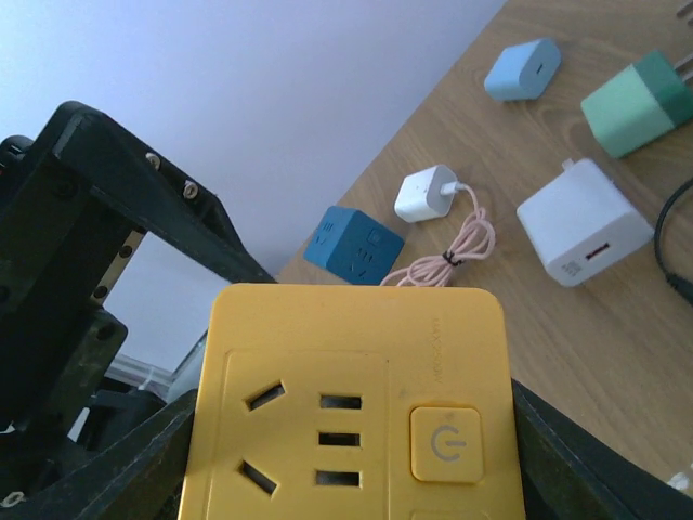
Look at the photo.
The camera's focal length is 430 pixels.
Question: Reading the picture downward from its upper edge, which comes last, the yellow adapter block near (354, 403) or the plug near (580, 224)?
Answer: the yellow adapter block

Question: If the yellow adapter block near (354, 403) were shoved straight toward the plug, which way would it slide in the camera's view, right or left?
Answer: right

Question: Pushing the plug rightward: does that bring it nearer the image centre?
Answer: no

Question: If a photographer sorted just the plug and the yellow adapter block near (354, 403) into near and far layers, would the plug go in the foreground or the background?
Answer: the background

